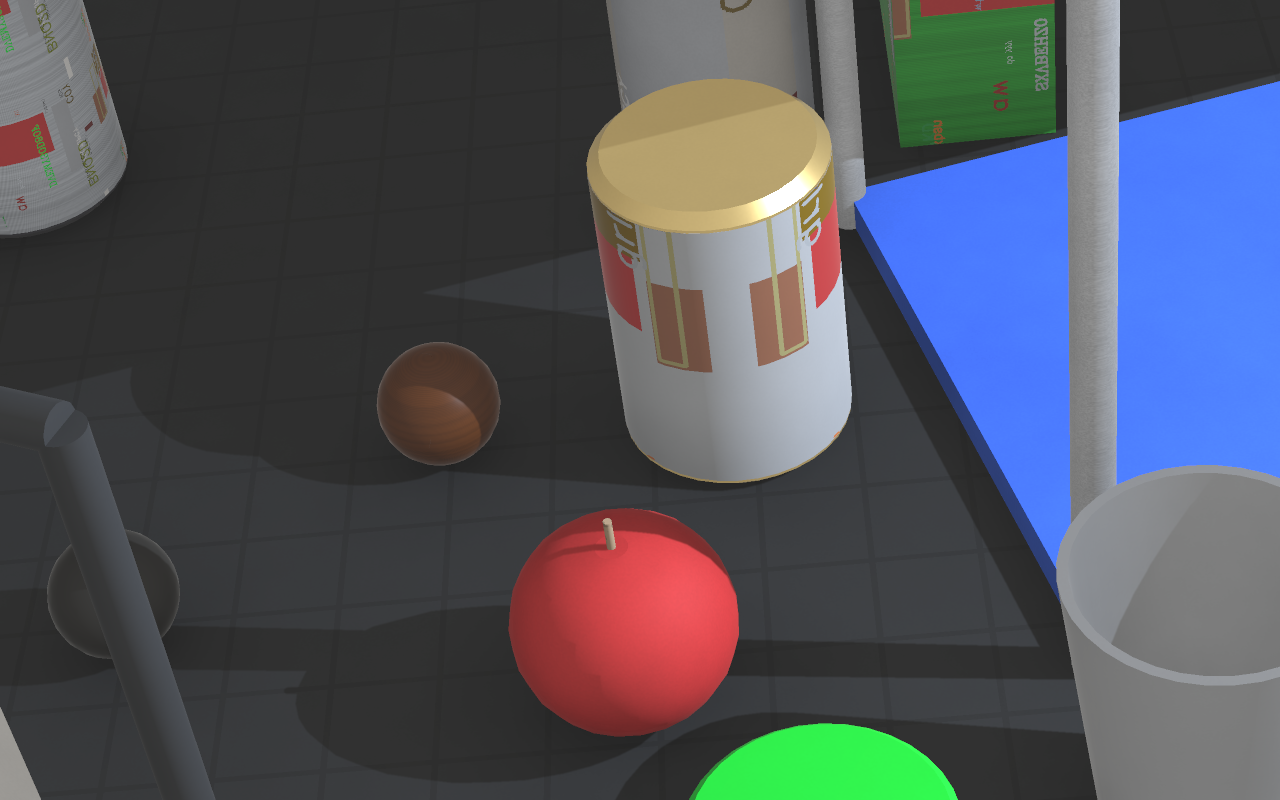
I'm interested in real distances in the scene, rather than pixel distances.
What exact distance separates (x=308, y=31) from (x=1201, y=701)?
0.55 meters

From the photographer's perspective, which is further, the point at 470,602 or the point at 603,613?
the point at 470,602

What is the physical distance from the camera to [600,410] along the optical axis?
0.89 meters

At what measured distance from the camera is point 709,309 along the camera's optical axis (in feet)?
2.65

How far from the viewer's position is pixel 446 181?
3.268 ft

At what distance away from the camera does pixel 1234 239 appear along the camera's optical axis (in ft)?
2.96

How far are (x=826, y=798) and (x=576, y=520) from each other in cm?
19.5

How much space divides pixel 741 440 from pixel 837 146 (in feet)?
0.44

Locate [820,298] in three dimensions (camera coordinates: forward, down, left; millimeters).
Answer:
(824, -31, -55)

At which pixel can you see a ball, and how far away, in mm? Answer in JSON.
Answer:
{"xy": [438, 403], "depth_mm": 854}

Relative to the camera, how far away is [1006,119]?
0.97m

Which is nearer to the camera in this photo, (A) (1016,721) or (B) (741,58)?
(A) (1016,721)

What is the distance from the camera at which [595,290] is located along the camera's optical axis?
0.94 m

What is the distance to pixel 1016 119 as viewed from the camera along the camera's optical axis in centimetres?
97.2

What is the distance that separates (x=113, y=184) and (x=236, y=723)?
0.28 m

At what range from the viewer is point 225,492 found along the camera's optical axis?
2.900 feet

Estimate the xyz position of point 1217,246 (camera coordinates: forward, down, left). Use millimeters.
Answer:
(901, -51, -192)

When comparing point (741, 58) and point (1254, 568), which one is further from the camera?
point (741, 58)
